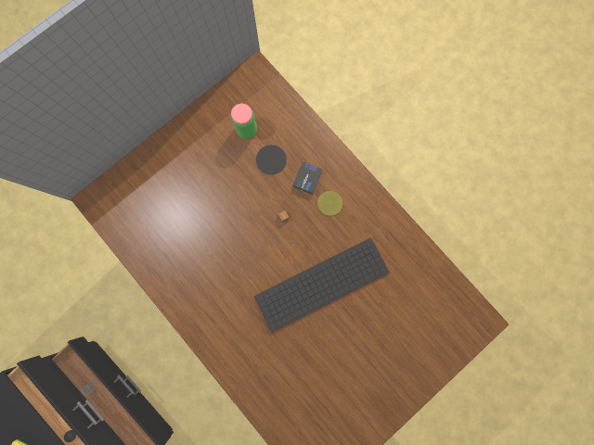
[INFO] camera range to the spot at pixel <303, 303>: 1.25 metres
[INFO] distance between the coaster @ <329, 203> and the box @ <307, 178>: 0.11 metres
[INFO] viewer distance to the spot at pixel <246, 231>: 1.30 metres
